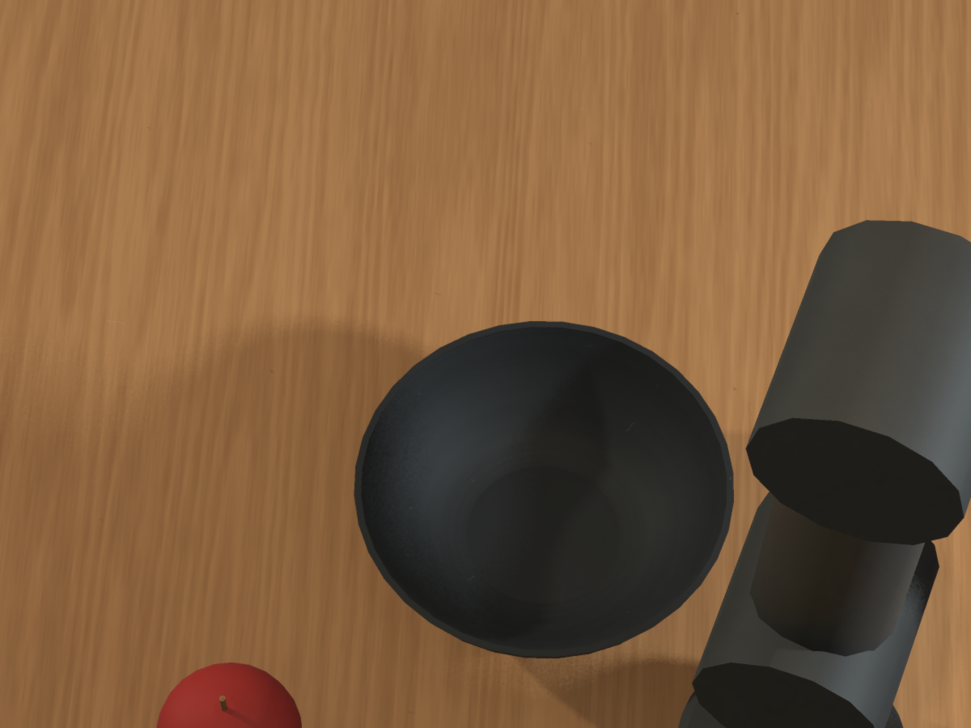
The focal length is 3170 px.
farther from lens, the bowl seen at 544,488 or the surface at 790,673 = the bowl seen at 544,488
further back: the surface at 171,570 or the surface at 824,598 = the surface at 171,570
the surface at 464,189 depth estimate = 1.48m
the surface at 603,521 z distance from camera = 1.39m
